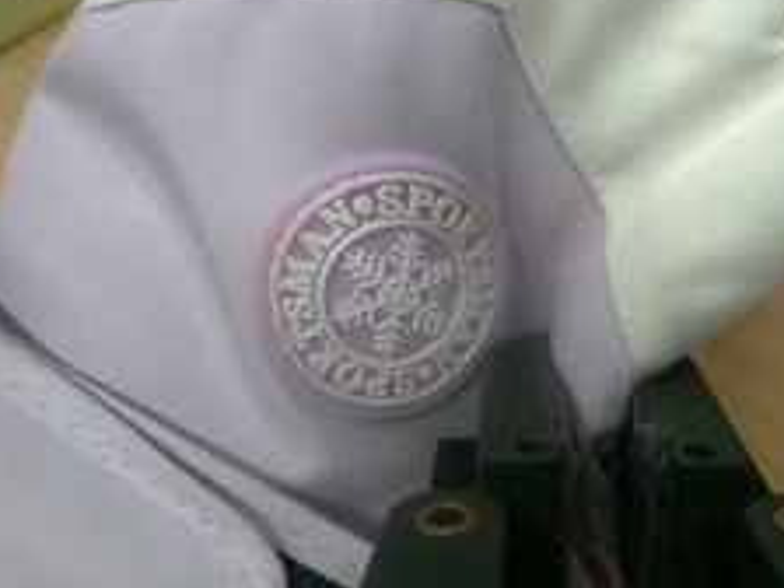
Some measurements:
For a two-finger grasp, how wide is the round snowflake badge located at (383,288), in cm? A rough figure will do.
3
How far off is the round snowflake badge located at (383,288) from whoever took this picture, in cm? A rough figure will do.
9
